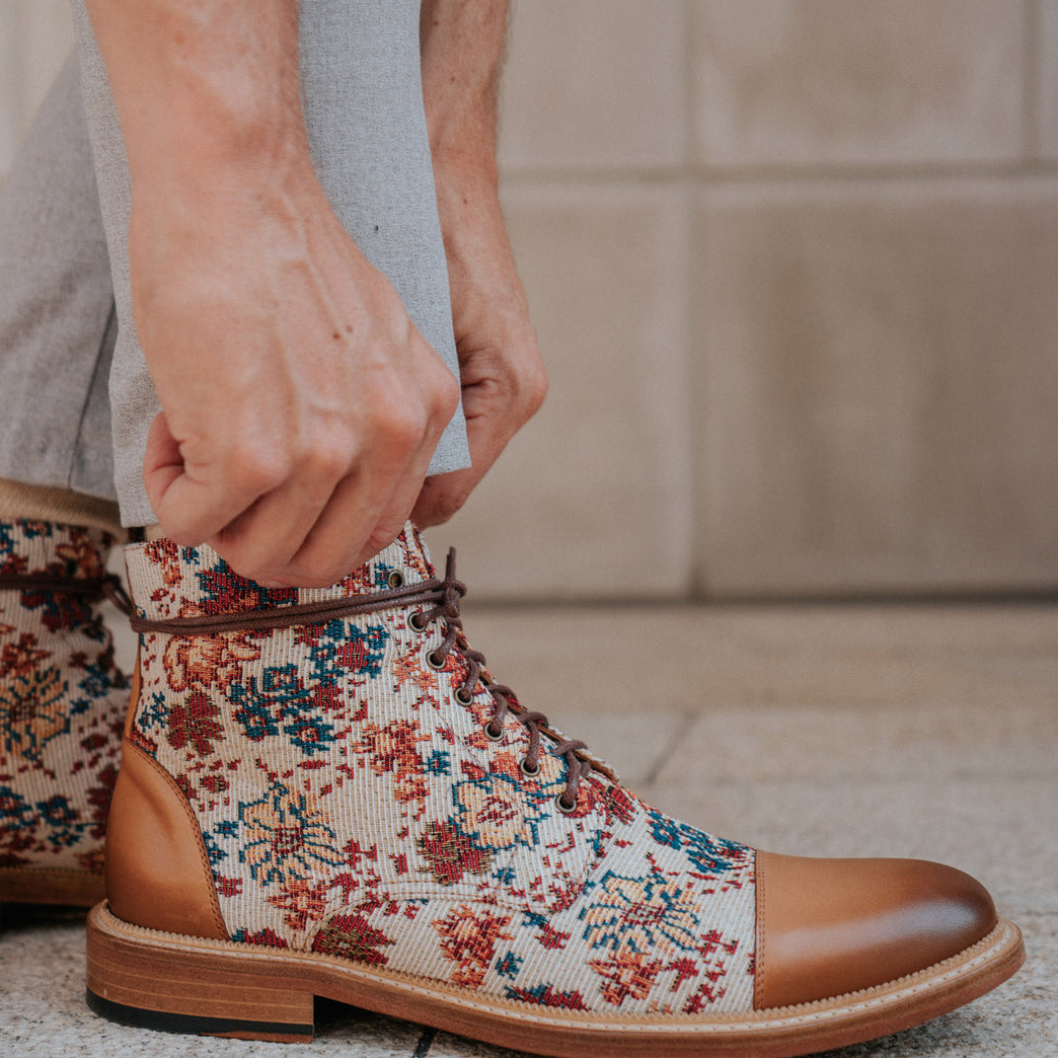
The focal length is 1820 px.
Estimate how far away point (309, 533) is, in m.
0.521
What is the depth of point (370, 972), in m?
0.593
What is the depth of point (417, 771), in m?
0.598
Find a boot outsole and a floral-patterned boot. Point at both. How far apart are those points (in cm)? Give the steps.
Boot outsole: pixel (290, 996), depth ≈ 59.6 cm
Floral-patterned boot: pixel (459, 854), depth ≈ 59.3 cm
Offset in the image plane ≈ 7.2 cm
Depth offset = 59.6 - 59.3 = 0.3 cm
Total distance = √(offset in the image plane² + depth offset²) = √(7.2² + 0.3²) = 7.2 cm
